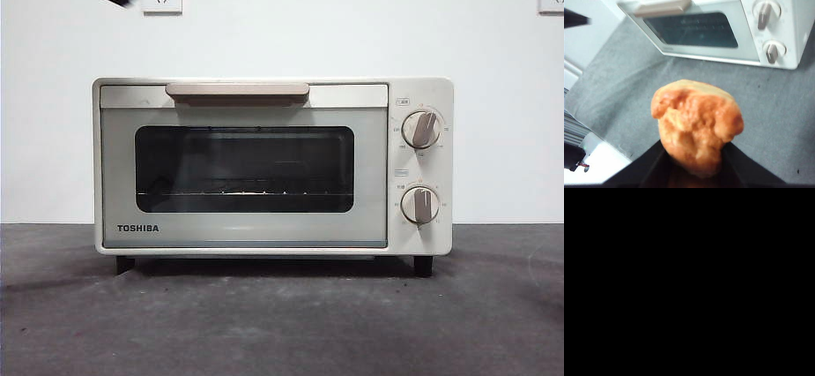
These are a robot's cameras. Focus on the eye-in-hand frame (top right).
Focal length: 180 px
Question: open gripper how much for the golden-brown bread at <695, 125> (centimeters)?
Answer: Roughly 4.3 centimeters

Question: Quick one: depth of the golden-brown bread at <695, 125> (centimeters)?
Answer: Roughly 8.3 centimeters

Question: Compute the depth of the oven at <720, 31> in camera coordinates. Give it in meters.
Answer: Roughly 0.329 meters

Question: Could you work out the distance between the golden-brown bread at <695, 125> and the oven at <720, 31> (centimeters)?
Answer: Roughly 28.3 centimeters

